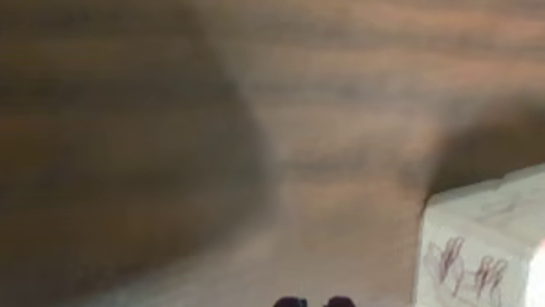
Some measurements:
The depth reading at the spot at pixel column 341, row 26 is 0.113 metres.
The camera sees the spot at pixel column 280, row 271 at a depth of 0.119 metres.
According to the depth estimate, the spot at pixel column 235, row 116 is 0.104 metres from the camera.
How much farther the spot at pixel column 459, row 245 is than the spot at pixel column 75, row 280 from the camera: 0.036 metres.
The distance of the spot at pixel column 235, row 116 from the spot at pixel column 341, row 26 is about 0.028 metres.
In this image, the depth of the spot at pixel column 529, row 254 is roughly 0.117 metres.
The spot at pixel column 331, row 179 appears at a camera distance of 0.122 metres.
